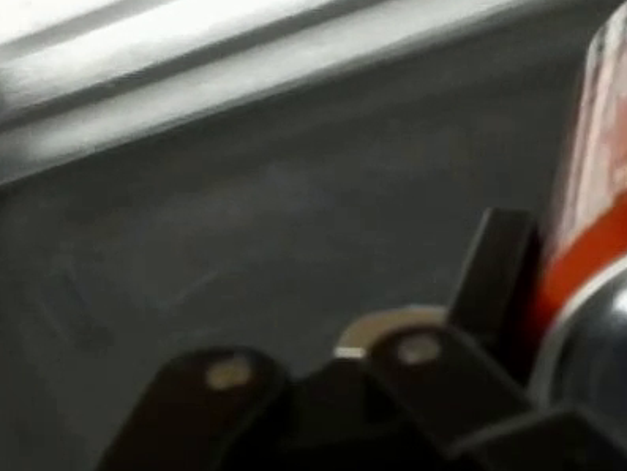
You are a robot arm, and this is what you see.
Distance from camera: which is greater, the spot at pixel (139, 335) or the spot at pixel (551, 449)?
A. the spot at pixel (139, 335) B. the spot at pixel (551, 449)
A.
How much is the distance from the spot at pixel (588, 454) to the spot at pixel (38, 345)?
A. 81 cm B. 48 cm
B.
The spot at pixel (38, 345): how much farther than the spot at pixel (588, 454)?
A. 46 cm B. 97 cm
A.
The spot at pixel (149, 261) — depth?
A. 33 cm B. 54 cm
B.
